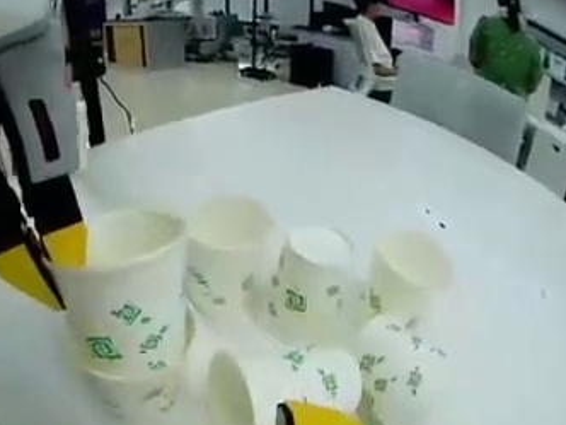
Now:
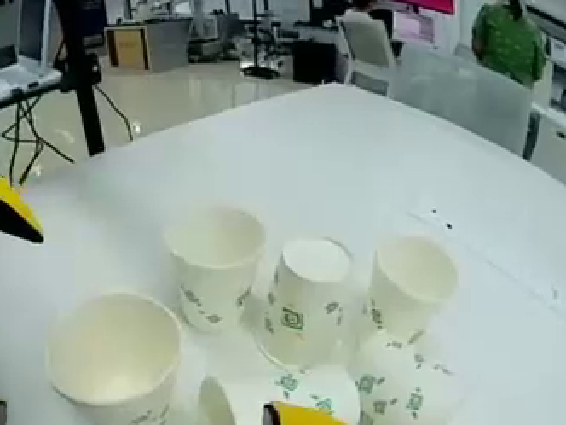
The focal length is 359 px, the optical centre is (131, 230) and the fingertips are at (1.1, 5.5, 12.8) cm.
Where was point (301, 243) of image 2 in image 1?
[305, 230]
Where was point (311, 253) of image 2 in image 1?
[314, 240]
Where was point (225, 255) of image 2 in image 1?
[233, 238]
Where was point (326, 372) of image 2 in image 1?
[329, 351]
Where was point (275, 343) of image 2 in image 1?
[279, 324]
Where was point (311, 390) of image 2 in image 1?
[317, 365]
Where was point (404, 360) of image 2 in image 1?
[403, 342]
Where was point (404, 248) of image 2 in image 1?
[403, 240]
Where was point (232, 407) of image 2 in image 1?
[245, 377]
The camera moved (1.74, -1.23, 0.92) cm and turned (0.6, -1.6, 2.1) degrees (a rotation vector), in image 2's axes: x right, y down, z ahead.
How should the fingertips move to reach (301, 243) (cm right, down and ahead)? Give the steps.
In image 1: (305, 230)
Lens distortion: too large to triangulate
Estimated depth ≈ 23.4 cm
Right of the camera ≈ 12.1 cm
Down from the camera ≈ 0.9 cm
Offset = (right, down, depth) - fingertips = (12.1, 0.9, 23.4) - (1.1, 5.5, 12.8) = (11.0, -4.6, 10.6) cm
Between the fingers? no
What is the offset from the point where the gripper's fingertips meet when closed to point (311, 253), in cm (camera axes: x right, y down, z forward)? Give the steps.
In image 1: (314, 240)
Lens distortion: too large to triangulate
Estimated depth ≈ 22.3 cm
Right of the camera ≈ 12.3 cm
Down from the camera ≈ 1.5 cm
Offset = (right, down, depth) - fingertips = (12.3, 1.5, 22.3) - (1.1, 5.5, 12.8) = (11.2, -4.0, 9.5) cm
Between the fingers? no
